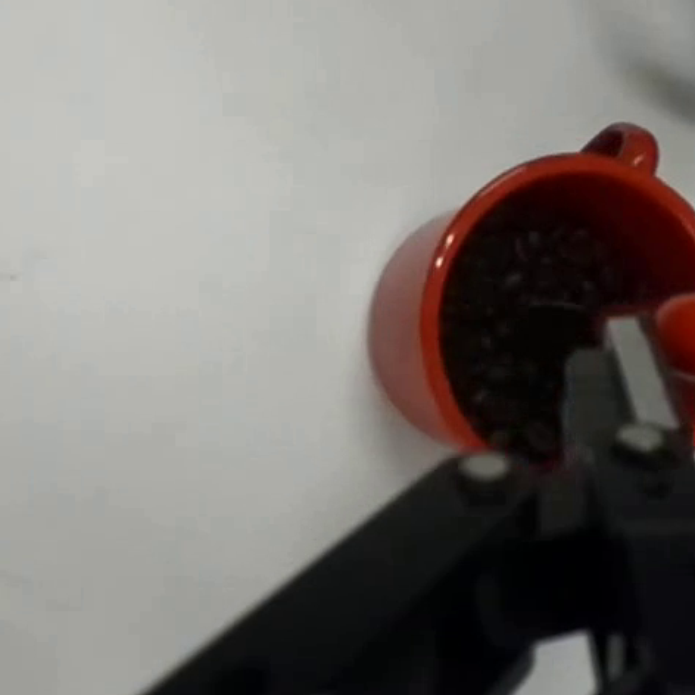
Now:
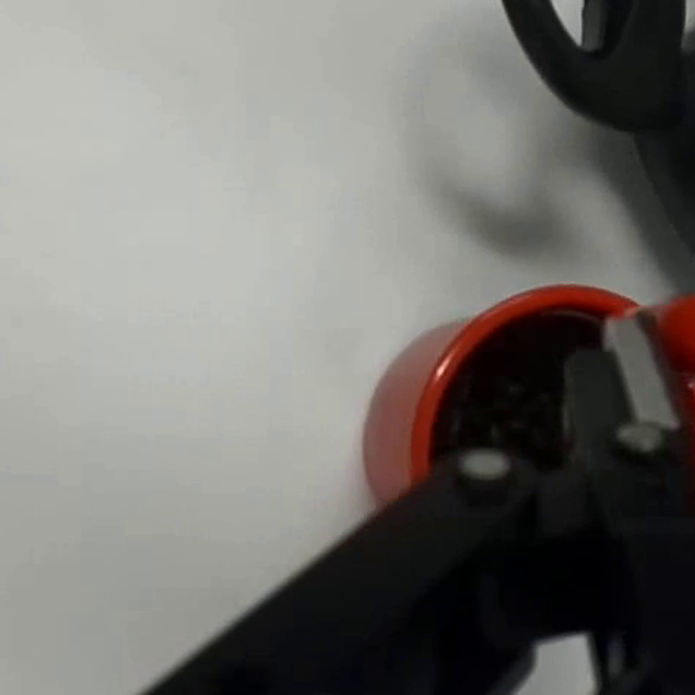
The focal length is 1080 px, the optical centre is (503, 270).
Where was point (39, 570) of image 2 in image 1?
[341, 468]
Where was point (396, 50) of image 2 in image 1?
out of view
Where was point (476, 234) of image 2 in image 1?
[668, 108]
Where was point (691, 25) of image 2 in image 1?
out of view
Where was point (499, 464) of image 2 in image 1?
on the gripper
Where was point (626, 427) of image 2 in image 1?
on the gripper
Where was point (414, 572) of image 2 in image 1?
on the gripper
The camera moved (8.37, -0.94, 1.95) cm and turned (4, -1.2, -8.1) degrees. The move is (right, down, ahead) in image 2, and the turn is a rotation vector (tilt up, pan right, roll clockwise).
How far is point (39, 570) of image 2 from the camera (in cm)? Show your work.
Same point in image 1: (341, 468)
Lens distortion: small
With the camera's turn undone = (341, 468) rotated by (-4, 1.2, 8.1) degrees = (330, 522)
Shift in x = 330 - 39 = 291 px
Pixels from centre = 330 - 503 = -173 px
Depth = (focal length × move right - pixels from centre × move ahead) / shift = (1080 × 8.37 - (-173) × 1.95) / 291 = (9039.6 - (-337.35)) / 291 = 9376.95 / 291 = 32.2 cm
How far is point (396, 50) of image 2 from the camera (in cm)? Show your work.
Same point in image 1: out of view, so can't triangulate
Estimated depth ≈ 36.9 cm
